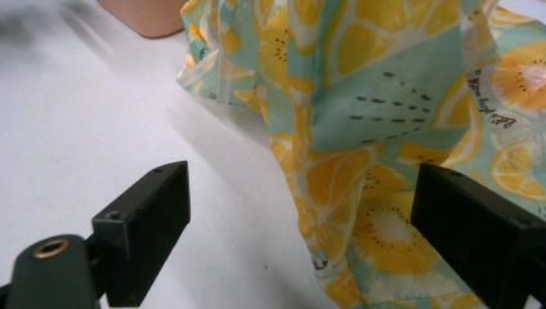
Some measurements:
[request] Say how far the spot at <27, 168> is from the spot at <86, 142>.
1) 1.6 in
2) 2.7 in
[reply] 1
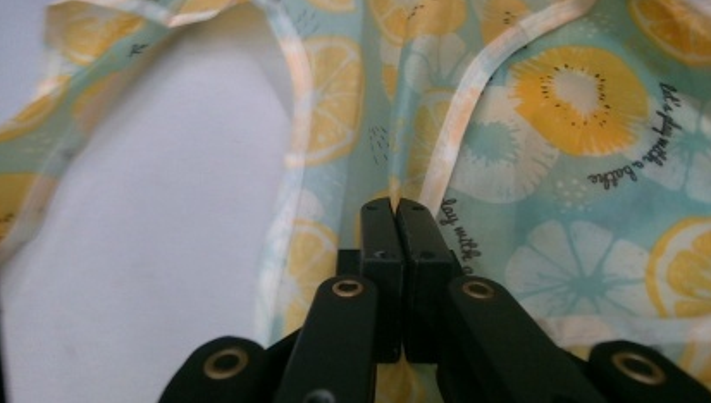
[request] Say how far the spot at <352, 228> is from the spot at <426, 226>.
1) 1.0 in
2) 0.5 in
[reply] 1
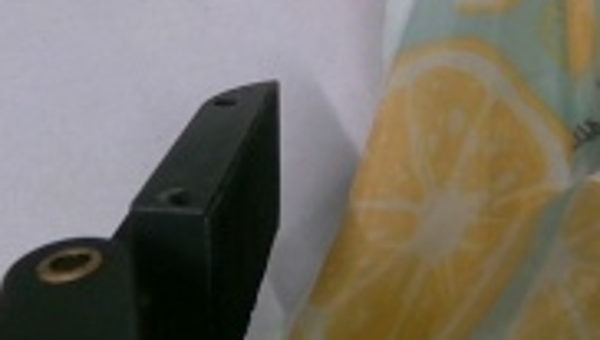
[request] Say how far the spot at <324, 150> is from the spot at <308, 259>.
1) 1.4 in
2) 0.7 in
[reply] 2
